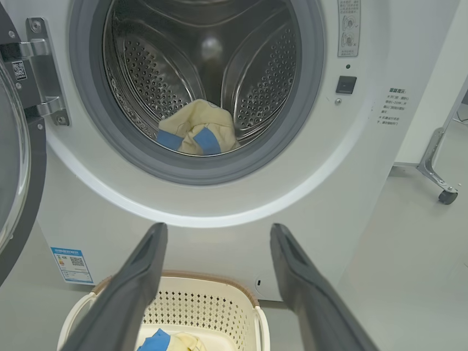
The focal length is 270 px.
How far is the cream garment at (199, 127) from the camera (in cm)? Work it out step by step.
True size ≈ 13.8 cm
Edges: (159, 127), (233, 127)
Size in the image = 233 − 159 = 74 px
Distance = focal length × true size ÷ size in the image = 270 × 13.8 ÷ 74 = 50.4 cm
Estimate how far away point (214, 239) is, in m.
0.495
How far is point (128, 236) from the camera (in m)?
0.506
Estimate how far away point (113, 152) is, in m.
0.433
